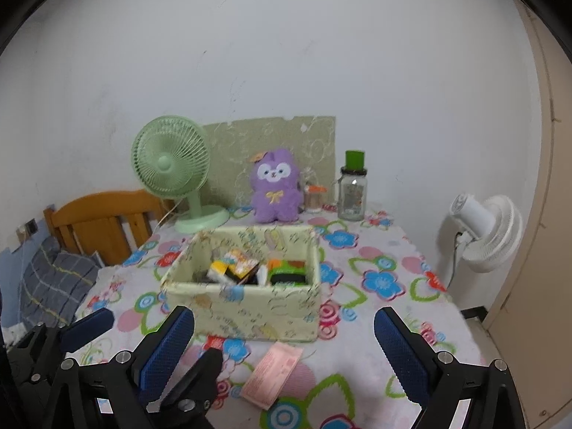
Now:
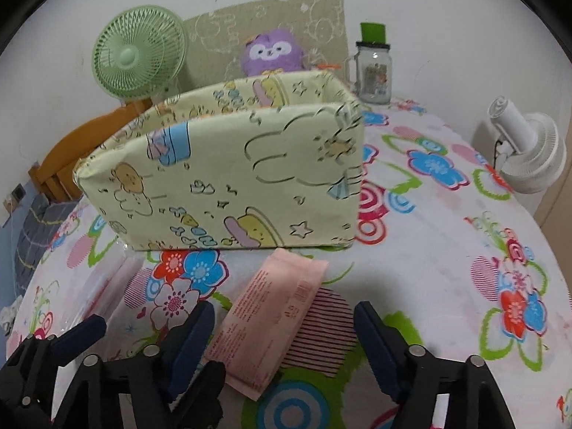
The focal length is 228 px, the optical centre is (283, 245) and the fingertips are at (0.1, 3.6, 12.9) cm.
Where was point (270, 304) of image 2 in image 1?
[273, 368]
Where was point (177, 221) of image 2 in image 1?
[225, 324]
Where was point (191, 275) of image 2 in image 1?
[228, 351]
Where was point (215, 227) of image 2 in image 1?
[246, 329]
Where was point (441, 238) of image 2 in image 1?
[370, 335]
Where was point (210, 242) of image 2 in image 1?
[241, 336]
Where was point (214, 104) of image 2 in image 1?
[239, 240]
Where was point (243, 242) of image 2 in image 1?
[260, 337]
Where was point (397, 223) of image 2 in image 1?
[344, 327]
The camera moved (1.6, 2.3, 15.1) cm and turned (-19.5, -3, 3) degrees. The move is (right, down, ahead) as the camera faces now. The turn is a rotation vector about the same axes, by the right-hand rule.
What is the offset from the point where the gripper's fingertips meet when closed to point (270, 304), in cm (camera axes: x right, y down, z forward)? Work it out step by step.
Same point in image 1: (273, 368)
Lens distortion: too large to triangulate
Depth ≈ 12.5 cm
Right of the camera = (x − centre x) × depth / focal length = (270 − 283) × 12.5 / 228 = -0.7 cm
Down from the camera = (y − centre y) × depth / focal length = (304 − 245) × 12.5 / 228 = 3.2 cm
Offset = (right, down, depth) − fingertips = (-0.7, 3.2, 12.5) − (0.1, 3.6, 12.9) = (-0.8, -0.4, -0.4) cm
Between the fingers? yes
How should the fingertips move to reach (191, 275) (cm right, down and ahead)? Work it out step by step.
Same point in image 1: (228, 351)
Lens distortion: noticeable, but triangulation still works here
Corrected for the turn = (228, 351) rotated by (19.5, 3, -3) degrees = (248, 268)
Disparity in x = 248 − 191 = 57 px
Pixels from centre = 248 − 283 = -35 px
Depth = (focal length × move right − pixels from centre × move ahead) / disparity = (228 × 1.6 − (-35) × 15.1) / 57 = (364.8 − (-528.5)) / 57 = 893.3 / 57 = 15.7 cm
Right of the camera ≈ -6.7 cm
Down from the camera ≈ 2.3 cm
Offset = (right, down, depth) − fingertips = (-6.7, 2.3, 15.7) − (0.1, 3.6, 12.9) = (-6.8, -1.3, 2.8) cm
Between the fingers? no
